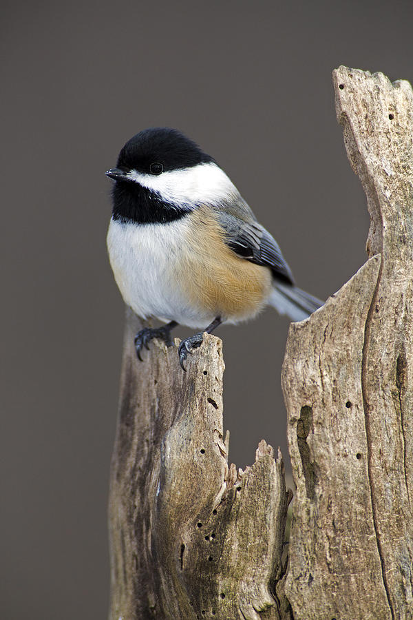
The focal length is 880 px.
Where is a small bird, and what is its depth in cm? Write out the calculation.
Position in the image: (191, 243)
Endpoints: (124, 146), (242, 319)
Size in pixels = sqrt((242 - 124)**2 + (319 - 146)**2) = 209 px
Physical size ~ 8.3 cm
Depth = focal length * physical size / size in pixels = 880 * 8.3 / 209 = 34.9 cm
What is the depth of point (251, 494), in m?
0.296
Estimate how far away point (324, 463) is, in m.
0.290
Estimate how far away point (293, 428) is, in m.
0.292
